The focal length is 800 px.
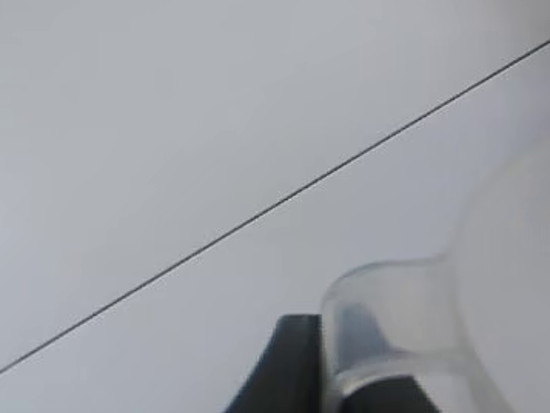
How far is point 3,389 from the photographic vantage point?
0.544m

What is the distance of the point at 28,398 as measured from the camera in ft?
1.774

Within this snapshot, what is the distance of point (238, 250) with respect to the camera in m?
0.520

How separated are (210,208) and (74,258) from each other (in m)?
0.096

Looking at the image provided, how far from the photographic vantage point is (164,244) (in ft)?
1.743

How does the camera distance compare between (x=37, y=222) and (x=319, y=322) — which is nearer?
(x=319, y=322)

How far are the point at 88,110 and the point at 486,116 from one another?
0.870 feet

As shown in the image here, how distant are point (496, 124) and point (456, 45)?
5.8 centimetres

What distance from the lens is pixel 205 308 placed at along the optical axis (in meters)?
0.522

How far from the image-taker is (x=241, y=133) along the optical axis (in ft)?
1.732

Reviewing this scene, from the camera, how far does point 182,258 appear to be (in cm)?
52.8

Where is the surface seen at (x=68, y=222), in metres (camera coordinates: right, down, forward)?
(-0.137, 0.011, 0.545)

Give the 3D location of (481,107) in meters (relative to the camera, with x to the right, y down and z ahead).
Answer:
(0.131, -0.063, 0.498)

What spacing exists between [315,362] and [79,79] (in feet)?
1.594

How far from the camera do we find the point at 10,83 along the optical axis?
564 mm

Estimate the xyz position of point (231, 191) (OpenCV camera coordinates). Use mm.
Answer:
(-28, -10, 525)

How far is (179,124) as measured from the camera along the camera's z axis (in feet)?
1.765

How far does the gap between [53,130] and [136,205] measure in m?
0.079
